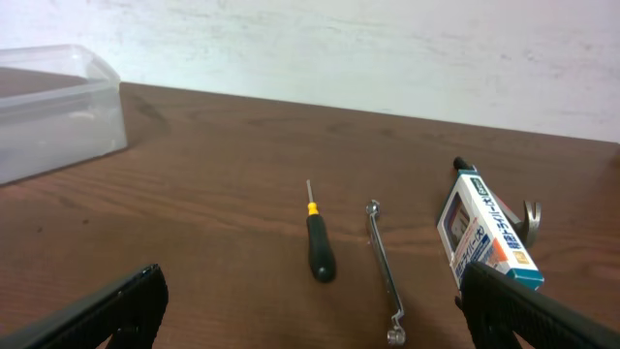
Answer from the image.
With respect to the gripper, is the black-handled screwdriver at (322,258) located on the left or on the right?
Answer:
Right
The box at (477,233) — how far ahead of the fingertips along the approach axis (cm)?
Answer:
15.5 centimetres
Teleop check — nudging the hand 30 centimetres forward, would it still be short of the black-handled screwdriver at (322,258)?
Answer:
No
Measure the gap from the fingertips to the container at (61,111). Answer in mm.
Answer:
385 millimetres
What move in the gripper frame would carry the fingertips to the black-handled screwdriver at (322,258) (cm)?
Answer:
Right 1.3 centimetres; down 12.0 centimetres; forward 15.9 centimetres
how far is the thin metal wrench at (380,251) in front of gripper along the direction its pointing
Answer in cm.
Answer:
18.7 centimetres
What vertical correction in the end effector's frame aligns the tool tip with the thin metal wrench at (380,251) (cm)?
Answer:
Down 13.5 centimetres
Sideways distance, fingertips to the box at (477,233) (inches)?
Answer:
Right 5.8 inches
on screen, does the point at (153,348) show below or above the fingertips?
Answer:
Below
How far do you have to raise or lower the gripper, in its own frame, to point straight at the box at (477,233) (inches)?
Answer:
Down 3.5 inches
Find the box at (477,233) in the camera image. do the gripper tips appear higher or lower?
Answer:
Lower
